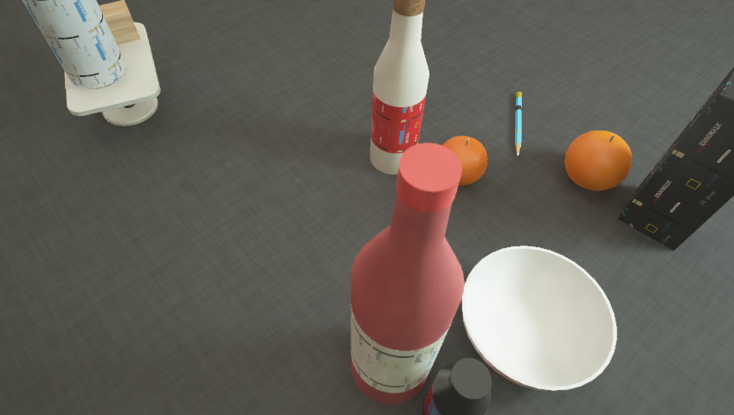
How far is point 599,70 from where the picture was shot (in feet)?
2.442

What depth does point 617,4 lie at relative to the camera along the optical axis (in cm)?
85.1

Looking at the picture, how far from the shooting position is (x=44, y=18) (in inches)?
19.56

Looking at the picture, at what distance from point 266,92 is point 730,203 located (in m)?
0.629

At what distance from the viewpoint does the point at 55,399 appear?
44.7 cm

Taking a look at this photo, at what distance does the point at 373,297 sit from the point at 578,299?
0.290 metres

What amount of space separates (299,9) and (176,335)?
580 mm

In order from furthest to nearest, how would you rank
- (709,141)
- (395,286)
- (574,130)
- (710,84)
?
1. (710,84)
2. (574,130)
3. (709,141)
4. (395,286)

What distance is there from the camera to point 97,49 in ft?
1.779

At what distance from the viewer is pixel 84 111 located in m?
0.558

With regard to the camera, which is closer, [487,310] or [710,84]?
[487,310]

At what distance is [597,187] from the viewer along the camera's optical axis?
0.575m

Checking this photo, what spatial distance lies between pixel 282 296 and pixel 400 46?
0.285 metres

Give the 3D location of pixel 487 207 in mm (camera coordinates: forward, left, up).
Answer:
(586, -148, -1)

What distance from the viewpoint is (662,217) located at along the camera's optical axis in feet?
1.765

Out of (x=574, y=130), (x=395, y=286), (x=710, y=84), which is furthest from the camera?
(x=710, y=84)

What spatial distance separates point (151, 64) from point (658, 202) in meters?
0.625

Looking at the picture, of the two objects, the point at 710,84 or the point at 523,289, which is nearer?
the point at 523,289

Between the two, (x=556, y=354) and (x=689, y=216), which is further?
(x=689, y=216)

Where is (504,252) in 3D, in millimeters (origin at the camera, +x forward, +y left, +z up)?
(495, -141, -47)

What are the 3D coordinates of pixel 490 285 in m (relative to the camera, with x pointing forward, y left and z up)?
(0.507, -0.130, -0.083)

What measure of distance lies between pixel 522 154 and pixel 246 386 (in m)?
0.442

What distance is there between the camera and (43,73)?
70.7 centimetres
